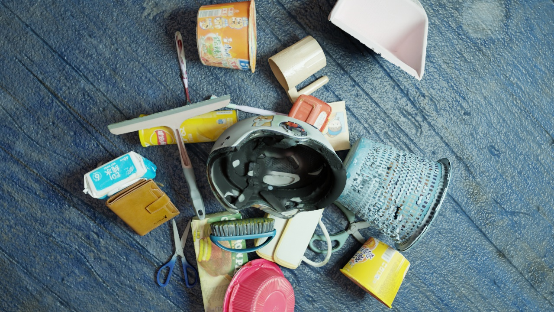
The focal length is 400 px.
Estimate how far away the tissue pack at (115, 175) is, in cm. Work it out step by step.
Edges: (83, 191), (151, 161)
Real size parallel to the image plane ≈ 16.0 cm
Apparent size = √((151 − 83)² + (191 − 161)²) = 74 px
Depth = focal length × real size ÷ apparent size = 400 × 16.0 ÷ 74 = 86.5 cm
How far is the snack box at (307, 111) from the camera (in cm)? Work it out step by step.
Edges: (292, 104), (328, 121)
Real size parallel to the image plane ≈ 8.7 cm
Apparent size = √((328 − 292)² + (121 − 104)²) = 40 px
Depth = focal length × real size ÷ apparent size = 400 × 8.7 ÷ 40 = 87.0 cm
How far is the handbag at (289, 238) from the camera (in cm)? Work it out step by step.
Edges: (255, 252), (331, 252)
Real size parallel to the image plane ≈ 17.3 cm
Apparent size = 331 − 255 = 76 px
Depth = focal length × real size ÷ apparent size = 400 × 17.3 ÷ 76 = 91.1 cm
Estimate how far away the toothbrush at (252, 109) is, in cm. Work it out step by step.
Edges: (211, 95), (286, 116)
Real size parallel to the image plane ≈ 18.0 cm
Apparent size = √((286 − 211)² + (116 − 95)²) = 78 px
Depth = focal length × real size ÷ apparent size = 400 × 18.0 ÷ 78 = 92.3 cm
